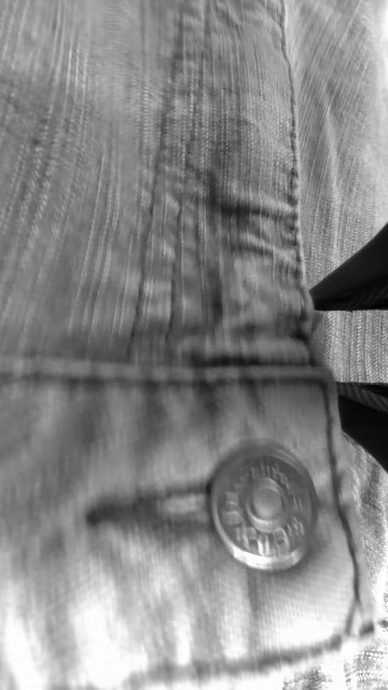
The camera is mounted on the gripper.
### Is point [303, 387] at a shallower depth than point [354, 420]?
No

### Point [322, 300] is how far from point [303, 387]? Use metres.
0.026 m

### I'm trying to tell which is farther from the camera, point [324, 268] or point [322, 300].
Point [324, 268]

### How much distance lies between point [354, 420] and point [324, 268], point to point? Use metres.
0.056 m

